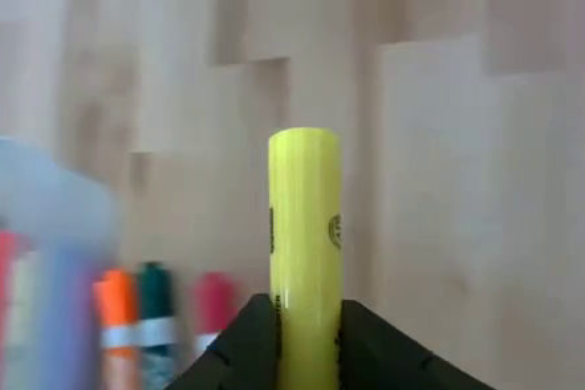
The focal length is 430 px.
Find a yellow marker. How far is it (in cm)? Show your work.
Pixel: (305, 263)
Edge pixels: (274, 302), (339, 302)
Apparent span = 339 − 274 = 65 px
Actual span ≈ 1.5 cm
Distance = focal length × actual span ÷ apparent span = 430 × 1.5 ÷ 65 = 9.9 cm
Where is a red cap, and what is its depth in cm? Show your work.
Pixel: (214, 289)
Edge pixels: (198, 302), (232, 302)
Apparent span = 232 − 198 = 34 px
Actual span ≈ 1.6 cm
Distance = focal length × actual span ÷ apparent span = 430 × 1.6 ÷ 34 = 20.2 cm
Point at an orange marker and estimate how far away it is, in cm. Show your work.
Pixel: (114, 287)
Edge pixels: (101, 337), (134, 333)
Apparent span = √((134 − 101)² + (337 − 333)²) = 33 px
Actual span ≈ 1.7 cm
Distance = focal length × actual span ÷ apparent span = 430 × 1.7 ÷ 33 = 22.2 cm
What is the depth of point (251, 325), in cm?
8.7
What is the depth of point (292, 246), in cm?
10.3
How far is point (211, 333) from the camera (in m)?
0.199
